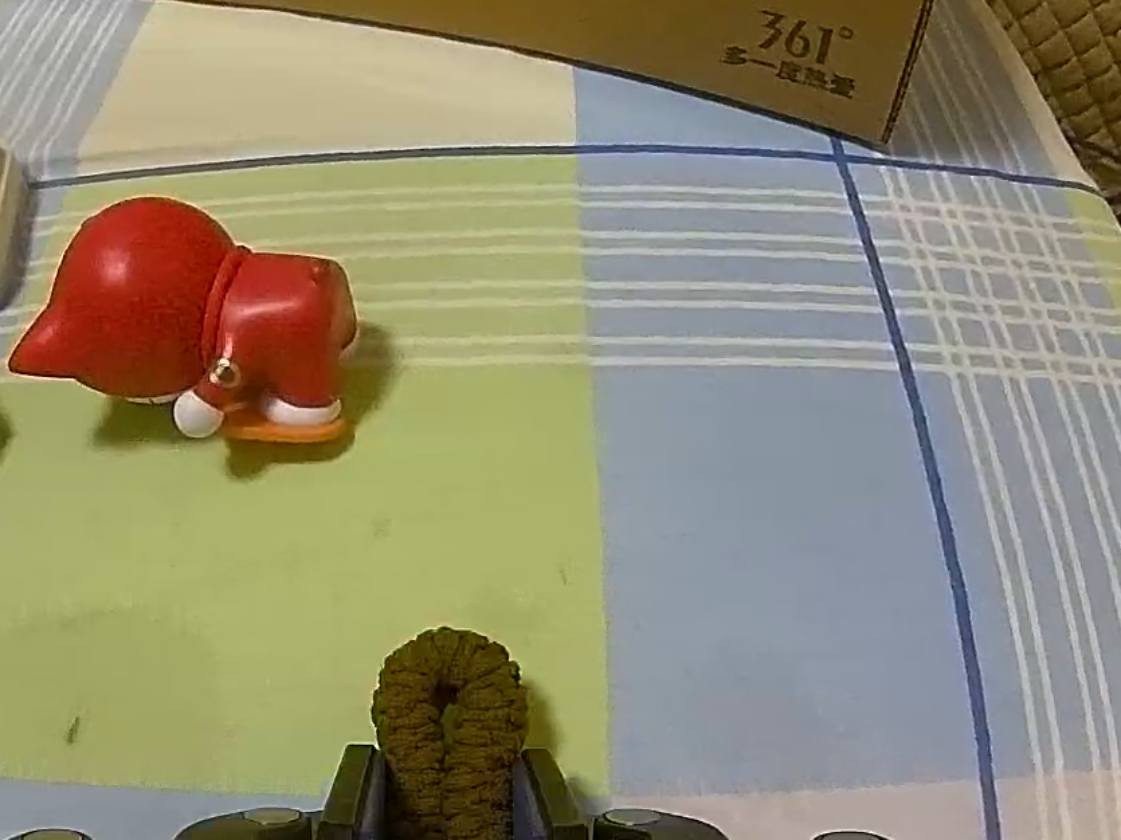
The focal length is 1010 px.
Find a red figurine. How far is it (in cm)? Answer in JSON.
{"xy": [163, 310], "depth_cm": 19.3}
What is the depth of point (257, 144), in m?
0.264
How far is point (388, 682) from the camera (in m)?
0.147
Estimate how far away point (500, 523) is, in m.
0.203
